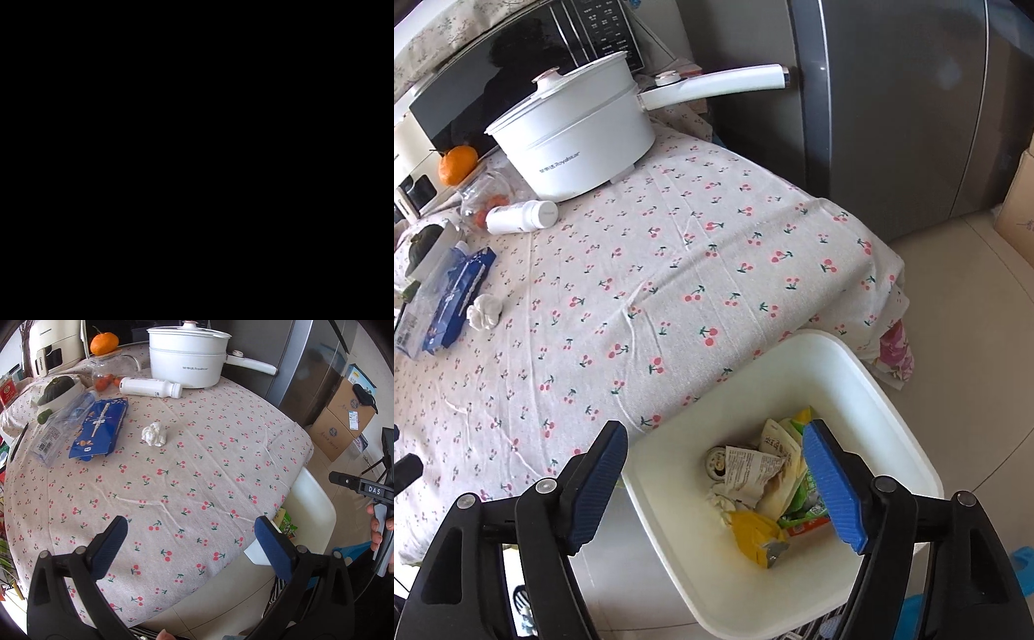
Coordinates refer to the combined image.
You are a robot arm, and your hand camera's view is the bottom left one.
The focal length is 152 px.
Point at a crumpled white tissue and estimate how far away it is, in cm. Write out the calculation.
Position in the image: (155, 434)
Opposite edges: (153, 445), (154, 421)
Span in pixels = √((154 − 153)² + (445 − 421)²) = 24 px
Physical span ≈ 4.1 cm
Depth = focal length × physical span ÷ span in pixels = 152 × 4.1 ÷ 24 = 26.0 cm
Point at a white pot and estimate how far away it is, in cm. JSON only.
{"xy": [188, 360], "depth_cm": 28.9}
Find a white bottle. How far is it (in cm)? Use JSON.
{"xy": [150, 387], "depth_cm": 31.5}
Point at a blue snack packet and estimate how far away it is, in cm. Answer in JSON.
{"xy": [99, 431], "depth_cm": 23.5}
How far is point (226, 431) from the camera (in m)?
0.301
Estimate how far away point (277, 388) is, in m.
0.448
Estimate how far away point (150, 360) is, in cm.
32.9
